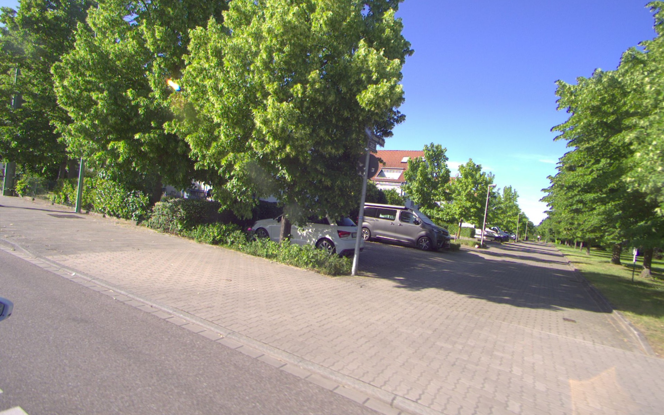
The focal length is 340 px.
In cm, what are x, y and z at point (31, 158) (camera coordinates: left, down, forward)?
(1483, -277, 1676)

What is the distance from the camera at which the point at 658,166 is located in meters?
5.54

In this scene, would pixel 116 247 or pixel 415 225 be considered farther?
pixel 415 225

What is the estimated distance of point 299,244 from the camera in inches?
415

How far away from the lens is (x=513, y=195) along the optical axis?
55.7m

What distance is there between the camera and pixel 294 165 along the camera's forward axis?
25.8 ft

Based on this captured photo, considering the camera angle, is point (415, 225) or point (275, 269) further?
point (415, 225)

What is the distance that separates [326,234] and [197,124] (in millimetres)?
4474

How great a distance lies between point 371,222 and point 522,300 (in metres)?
10.5

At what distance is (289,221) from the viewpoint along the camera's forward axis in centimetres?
948

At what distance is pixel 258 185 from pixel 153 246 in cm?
307

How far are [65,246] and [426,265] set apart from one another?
9.95 meters

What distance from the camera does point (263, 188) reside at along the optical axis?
408 inches

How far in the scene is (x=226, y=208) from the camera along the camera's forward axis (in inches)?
399

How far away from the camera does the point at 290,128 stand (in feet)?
22.7

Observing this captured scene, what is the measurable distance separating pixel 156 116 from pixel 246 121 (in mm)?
4618

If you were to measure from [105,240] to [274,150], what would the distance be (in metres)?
5.20

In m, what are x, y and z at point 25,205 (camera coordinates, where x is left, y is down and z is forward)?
(13.20, -0.46, 14.61)

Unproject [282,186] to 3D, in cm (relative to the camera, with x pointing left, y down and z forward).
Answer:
(130, -74, 875)

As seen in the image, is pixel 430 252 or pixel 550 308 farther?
pixel 430 252

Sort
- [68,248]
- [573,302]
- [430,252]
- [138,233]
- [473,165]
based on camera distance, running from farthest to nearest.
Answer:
1. [473,165]
2. [430,252]
3. [138,233]
4. [573,302]
5. [68,248]

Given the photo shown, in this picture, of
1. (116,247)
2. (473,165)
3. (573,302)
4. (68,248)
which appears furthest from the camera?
(473,165)

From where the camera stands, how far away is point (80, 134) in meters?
10.3
